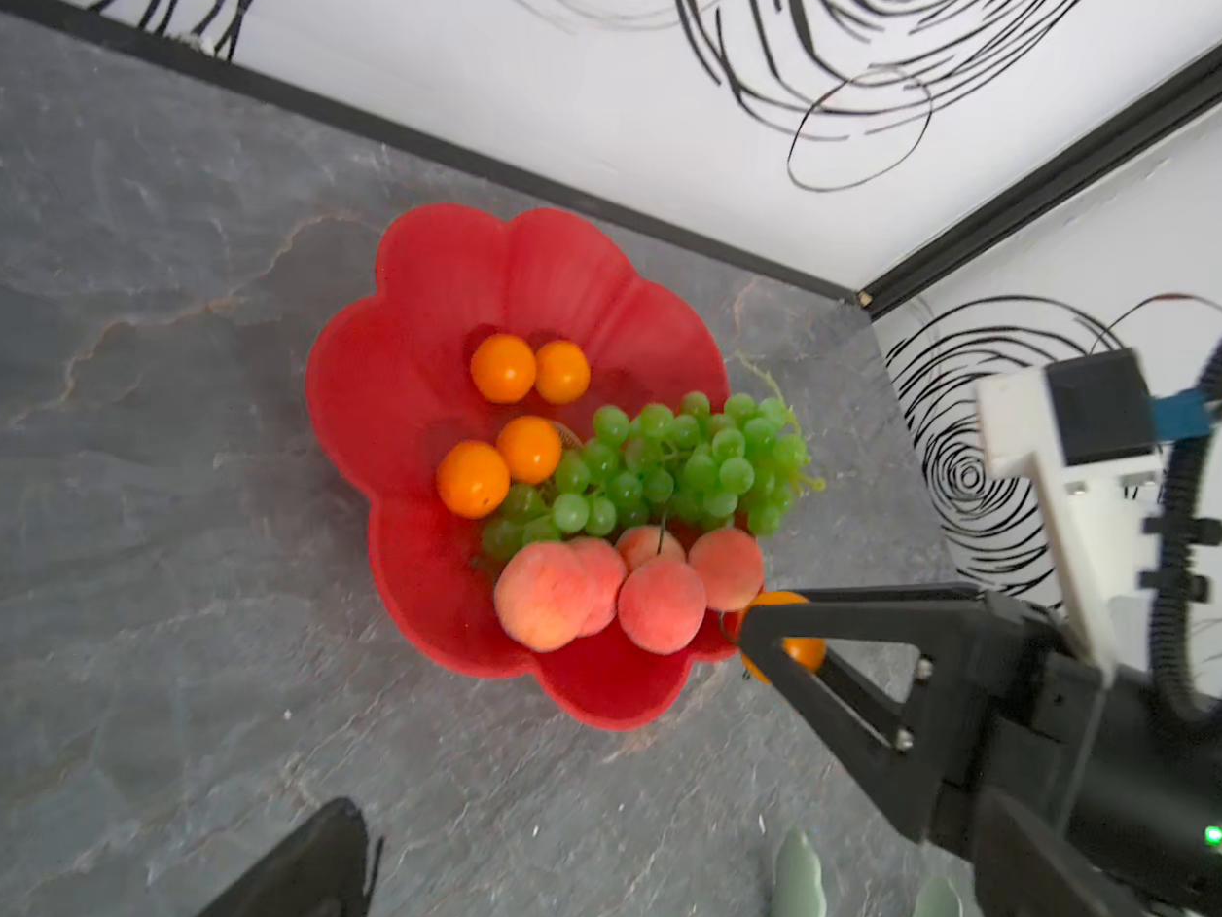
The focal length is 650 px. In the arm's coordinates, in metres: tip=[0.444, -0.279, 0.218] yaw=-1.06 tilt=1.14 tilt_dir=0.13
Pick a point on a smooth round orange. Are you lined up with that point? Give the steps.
Smooth round orange: pixel (476, 478)
Going straight down, the gripper lands at: (291, 856)
Offset right in the picture ≈ 0.033 m
Offset up in the picture ≈ 0.140 m
Picture right, in the arm's axes = (cos(yaw), sin(yaw)) = (cos(-1.06), sin(-1.06)) = (0.489, -0.872)
Picture up, in the arm's axes = (-sin(yaw), cos(yaw)) = (0.872, 0.489)
Move = offset right × picture right + offset up × picture up = 0.033 × (0.489, -0.872) + 0.140 × (0.872, 0.489) = (0.138, 0.040) m
Target = tip + move = (0.444, -0.279) + (0.138, 0.040) = (0.582, -0.239) m
Distance to move = √(0.138² + 0.040²) = 0.144 m
Lined up (within 0.02 m)? 0.144 ≥ 0.02, so no
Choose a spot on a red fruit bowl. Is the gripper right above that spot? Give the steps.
Red fruit bowl: pixel (540, 279)
Going straight down, the gripper lands at: (291, 856)
Offset right in the picture ≈ 0.049 m
Offset up in the picture ≈ 0.261 m
Picture right, in the arm's axes = (cos(yaw), sin(yaw)) = (cos(-1.06), sin(-1.06)) = (0.489, -0.872)
Picture up, in the arm's axes = (-sin(yaw), cos(yaw)) = (0.872, 0.489)
Move = offset right × picture right + offset up × picture up = 0.049 × (0.489, -0.872) + 0.261 × (0.872, 0.489) = (0.252, 0.085) m
Target = tip + move = (0.444, -0.279) + (0.252, 0.085) = (0.696, -0.194) m
Distance to move = √(0.252² + 0.085²) = 0.266 m
Lined up (within 0.02 m)? 0.266 ≥ 0.02, so no
